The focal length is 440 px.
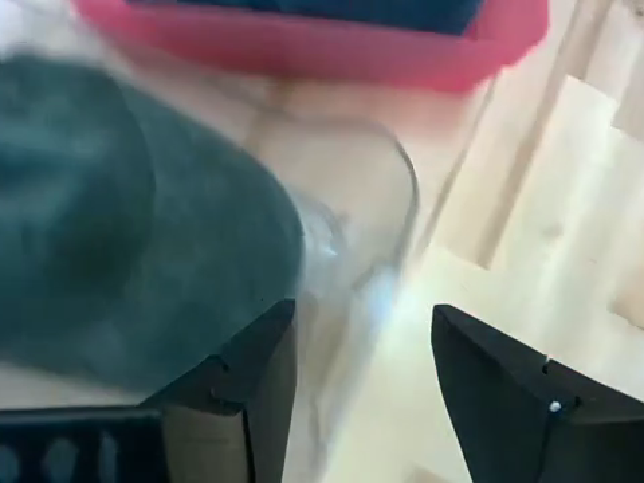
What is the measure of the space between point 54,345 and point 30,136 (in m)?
0.09

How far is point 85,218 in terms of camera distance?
0.17 m

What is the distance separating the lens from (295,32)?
228 millimetres

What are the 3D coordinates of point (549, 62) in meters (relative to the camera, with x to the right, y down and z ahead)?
(0.160, -0.126, 0.301)

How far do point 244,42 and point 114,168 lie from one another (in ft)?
0.37

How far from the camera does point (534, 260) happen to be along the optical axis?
28.0 cm

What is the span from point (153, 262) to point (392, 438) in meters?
0.17

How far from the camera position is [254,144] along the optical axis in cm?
27.3

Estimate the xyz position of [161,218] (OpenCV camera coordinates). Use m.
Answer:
(-0.070, -0.010, 0.191)

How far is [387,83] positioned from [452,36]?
6.7 cm

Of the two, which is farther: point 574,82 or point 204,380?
point 574,82

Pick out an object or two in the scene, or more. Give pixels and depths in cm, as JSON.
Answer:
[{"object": "dark hat", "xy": [61, 255], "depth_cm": 16.3}]

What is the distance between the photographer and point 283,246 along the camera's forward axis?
0.22 m

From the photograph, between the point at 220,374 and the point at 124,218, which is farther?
the point at 124,218

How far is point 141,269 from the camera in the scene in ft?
0.61

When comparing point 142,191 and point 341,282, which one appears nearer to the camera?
point 142,191

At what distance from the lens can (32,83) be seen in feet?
0.57

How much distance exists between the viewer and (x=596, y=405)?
0.194 ft
